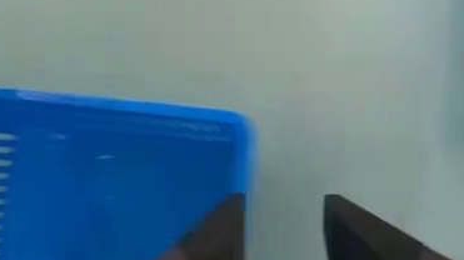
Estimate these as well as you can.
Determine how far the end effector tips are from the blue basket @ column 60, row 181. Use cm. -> 16.1 cm
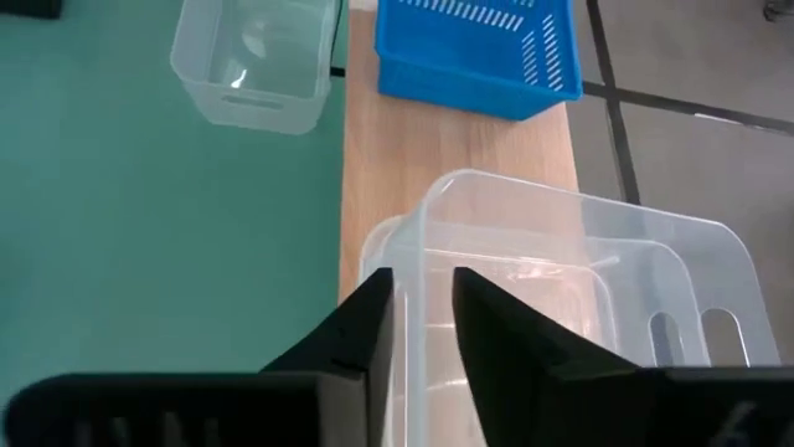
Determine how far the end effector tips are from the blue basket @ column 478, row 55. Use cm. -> 30.4 cm
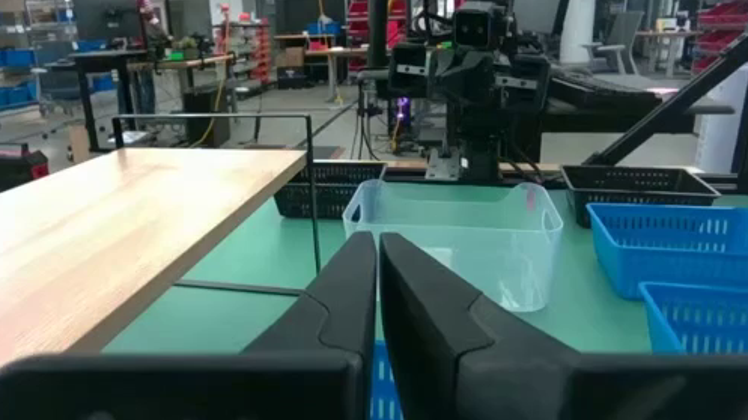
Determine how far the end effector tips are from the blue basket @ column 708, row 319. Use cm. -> 36.5 cm
